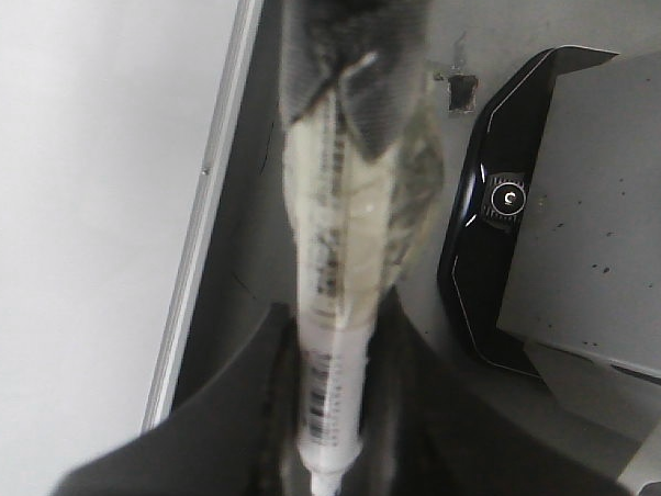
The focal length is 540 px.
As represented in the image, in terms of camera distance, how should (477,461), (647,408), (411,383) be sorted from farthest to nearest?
(647,408), (411,383), (477,461)

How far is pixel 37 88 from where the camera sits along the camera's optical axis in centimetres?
26.8

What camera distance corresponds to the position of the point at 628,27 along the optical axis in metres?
0.898

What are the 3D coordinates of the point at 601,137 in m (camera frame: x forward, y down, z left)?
(0.607, -0.126, -0.308)

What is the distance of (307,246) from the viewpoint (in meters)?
0.086

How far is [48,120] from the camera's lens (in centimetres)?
27.5

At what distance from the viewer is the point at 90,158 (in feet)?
0.965

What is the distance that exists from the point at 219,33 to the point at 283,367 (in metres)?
0.292

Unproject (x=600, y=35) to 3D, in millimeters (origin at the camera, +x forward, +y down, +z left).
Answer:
(907, -363, -461)

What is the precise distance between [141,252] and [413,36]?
0.292 metres

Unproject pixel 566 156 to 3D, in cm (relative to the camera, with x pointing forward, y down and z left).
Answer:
(68.2, -11.7, -30.0)

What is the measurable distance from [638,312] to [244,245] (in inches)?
27.45

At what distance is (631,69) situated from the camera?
577 mm

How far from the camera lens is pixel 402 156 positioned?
0.077 meters

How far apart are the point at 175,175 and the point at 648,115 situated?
47.0 centimetres

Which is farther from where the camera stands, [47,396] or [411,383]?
[47,396]

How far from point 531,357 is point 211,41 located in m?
0.672

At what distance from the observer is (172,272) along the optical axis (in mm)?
347

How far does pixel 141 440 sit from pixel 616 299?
1.805 feet

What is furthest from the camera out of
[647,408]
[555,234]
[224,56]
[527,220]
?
[527,220]

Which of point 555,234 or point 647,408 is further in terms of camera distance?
point 555,234

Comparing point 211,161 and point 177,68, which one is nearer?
point 177,68

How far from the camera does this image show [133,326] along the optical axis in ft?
1.098
